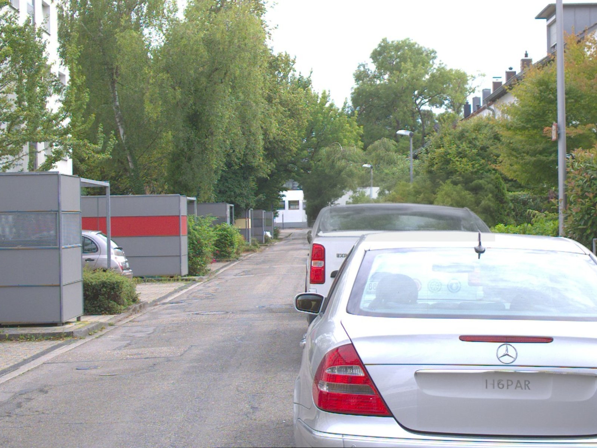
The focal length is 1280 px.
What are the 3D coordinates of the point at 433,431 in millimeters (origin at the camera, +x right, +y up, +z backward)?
(549, -837, -5192)

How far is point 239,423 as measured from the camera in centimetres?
972

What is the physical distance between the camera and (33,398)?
11717 millimetres

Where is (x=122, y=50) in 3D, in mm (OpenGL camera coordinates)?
(-6803, 6638, -49436)

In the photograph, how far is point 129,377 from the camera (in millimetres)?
13043

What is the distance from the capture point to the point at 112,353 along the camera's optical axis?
15.6m

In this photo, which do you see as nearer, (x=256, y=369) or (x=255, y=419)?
(x=255, y=419)

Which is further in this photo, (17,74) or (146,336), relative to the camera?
(17,74)

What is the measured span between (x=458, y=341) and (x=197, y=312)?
17.1 metres

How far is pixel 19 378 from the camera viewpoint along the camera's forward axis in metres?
13.4

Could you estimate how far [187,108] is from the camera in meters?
49.5

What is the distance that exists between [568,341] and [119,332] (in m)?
14.1

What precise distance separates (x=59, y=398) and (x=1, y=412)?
93cm

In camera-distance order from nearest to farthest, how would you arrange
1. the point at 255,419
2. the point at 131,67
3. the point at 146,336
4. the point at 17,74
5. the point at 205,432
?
the point at 205,432 < the point at 255,419 < the point at 146,336 < the point at 17,74 < the point at 131,67

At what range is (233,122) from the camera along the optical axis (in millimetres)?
48773

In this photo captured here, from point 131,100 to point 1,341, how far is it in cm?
3364

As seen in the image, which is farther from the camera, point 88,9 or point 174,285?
point 88,9

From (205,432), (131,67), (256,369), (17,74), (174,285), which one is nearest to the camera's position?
(205,432)

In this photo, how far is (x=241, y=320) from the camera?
20.0 m

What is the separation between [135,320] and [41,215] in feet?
9.89

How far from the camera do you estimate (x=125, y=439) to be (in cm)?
914

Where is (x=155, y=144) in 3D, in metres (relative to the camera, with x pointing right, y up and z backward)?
(-5.70, 3.13, -50.84)

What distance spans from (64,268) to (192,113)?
98.7ft
